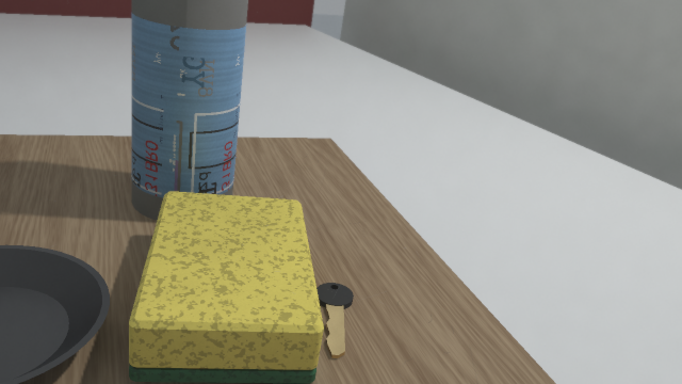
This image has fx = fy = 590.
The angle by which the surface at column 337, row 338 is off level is 0 deg.
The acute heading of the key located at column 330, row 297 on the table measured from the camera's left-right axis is 80 deg.
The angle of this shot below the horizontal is 25 deg.
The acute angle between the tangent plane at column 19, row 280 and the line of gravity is 48 deg.
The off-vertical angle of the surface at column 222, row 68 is 0 deg.
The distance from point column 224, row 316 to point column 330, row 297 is 3 inches.
